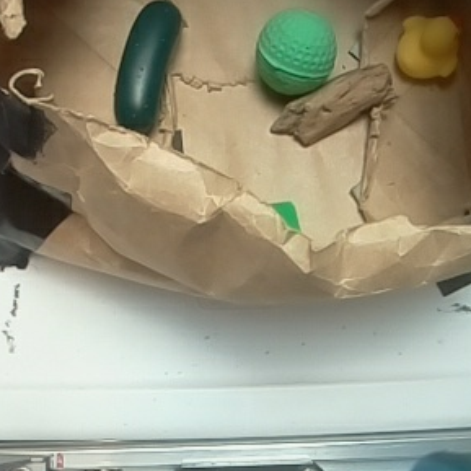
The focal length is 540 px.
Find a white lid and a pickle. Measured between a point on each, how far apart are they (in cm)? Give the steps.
White lid: pixel (253, 357), depth ≈ 28.2 cm
Pickle: pixel (147, 62), depth ≈ 27.0 cm
Difference across the image ≈ 16.0 cm
Depth difference = 28.2 − 27.0 = 1.2 cm
Total distance = √(difference across the image² + depth difference²) = √(16.0² + 1.2²) = 16.0 cm
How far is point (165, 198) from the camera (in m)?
0.170
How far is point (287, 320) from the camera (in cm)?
28.1
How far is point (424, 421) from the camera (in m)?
0.279
